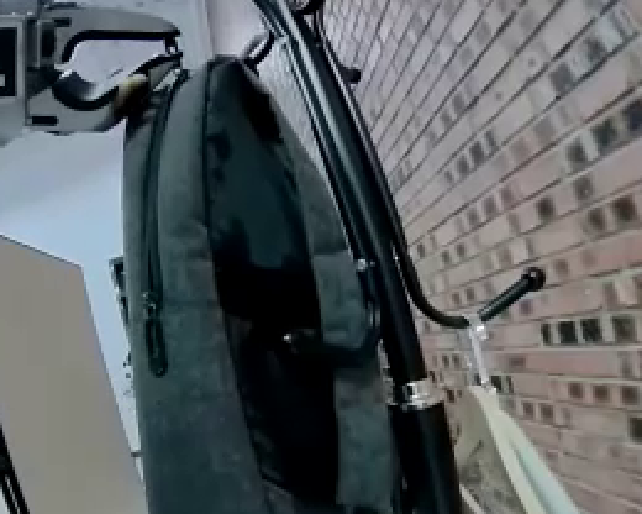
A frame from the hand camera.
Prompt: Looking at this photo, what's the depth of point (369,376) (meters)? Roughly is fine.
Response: about 0.28 m

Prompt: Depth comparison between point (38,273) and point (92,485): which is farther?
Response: point (38,273)

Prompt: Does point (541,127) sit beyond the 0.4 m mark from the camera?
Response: yes

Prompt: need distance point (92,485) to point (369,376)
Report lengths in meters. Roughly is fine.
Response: about 1.65 m

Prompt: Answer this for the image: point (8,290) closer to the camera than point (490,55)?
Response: no

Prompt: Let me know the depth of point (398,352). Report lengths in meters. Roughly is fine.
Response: about 0.30 m

